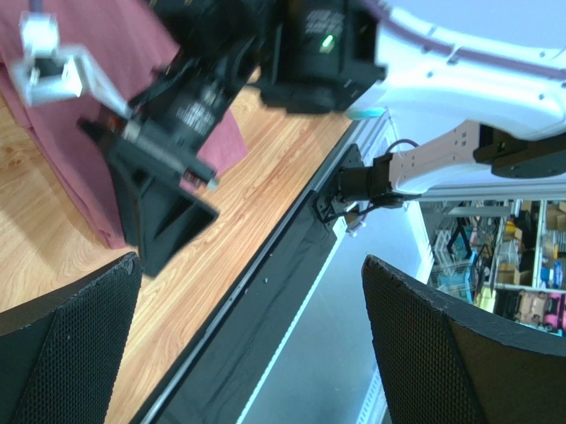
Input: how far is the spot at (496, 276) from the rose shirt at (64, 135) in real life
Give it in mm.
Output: 4680
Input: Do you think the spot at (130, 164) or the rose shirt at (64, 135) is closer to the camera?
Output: spot at (130, 164)
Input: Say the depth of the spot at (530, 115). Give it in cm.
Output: 31.1
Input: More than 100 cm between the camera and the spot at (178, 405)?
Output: nope
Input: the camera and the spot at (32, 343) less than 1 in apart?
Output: nope
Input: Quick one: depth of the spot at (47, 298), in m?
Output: 0.093
